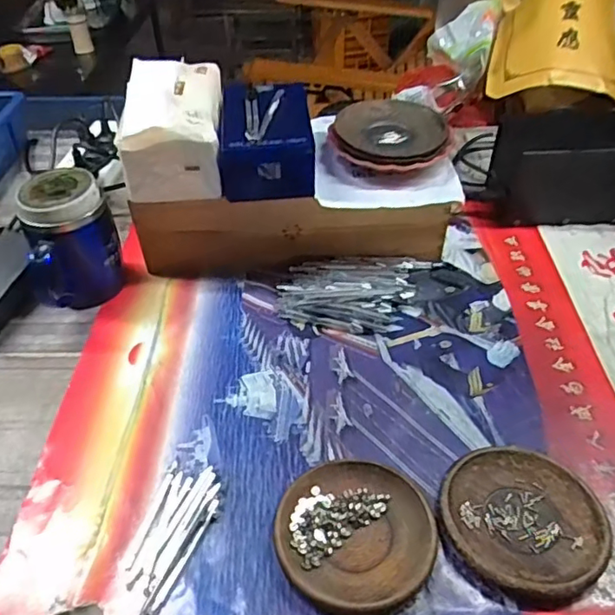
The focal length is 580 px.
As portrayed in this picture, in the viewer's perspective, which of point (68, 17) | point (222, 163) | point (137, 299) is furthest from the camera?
point (68, 17)

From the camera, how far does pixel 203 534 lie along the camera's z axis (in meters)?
0.43

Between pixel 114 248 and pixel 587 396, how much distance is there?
0.48 metres

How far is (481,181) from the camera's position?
762mm

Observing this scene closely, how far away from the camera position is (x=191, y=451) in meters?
0.49

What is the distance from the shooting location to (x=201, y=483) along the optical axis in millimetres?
455

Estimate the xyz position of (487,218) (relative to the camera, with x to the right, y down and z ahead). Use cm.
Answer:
(21.9, -10.9, 71.1)

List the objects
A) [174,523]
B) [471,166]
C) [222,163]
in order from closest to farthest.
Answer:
[174,523] < [222,163] < [471,166]

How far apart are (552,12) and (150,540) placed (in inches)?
32.90

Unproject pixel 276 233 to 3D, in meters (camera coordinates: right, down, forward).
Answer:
(-0.034, -0.080, 0.627)

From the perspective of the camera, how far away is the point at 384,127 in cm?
62.3

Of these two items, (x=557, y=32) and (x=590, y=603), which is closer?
(x=590, y=603)

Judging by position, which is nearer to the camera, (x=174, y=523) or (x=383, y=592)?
(x=383, y=592)

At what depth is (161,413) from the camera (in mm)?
515

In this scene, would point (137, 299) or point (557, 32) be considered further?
point (557, 32)

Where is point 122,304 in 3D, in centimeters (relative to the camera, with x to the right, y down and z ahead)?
(-19.9, -0.3, 61.5)

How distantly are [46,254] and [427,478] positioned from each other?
0.40m

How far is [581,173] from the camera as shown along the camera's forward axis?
70.5cm

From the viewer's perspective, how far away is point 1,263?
0.60m

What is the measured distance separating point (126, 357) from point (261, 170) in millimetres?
226

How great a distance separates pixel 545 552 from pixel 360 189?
0.36 m

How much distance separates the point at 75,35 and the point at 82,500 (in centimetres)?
131.8

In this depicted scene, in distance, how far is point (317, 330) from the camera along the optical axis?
1.930 ft
